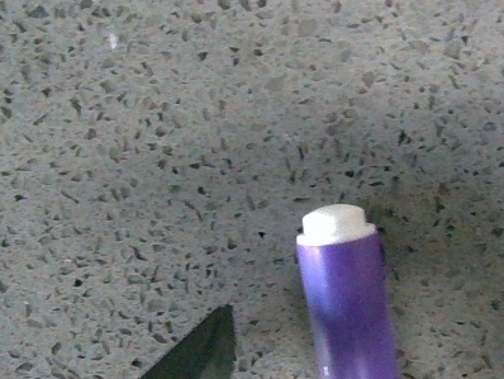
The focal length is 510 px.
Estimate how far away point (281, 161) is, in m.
0.102
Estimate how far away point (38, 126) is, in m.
0.104
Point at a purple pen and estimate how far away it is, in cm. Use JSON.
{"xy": [338, 245], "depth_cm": 9.1}
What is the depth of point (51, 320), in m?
0.107
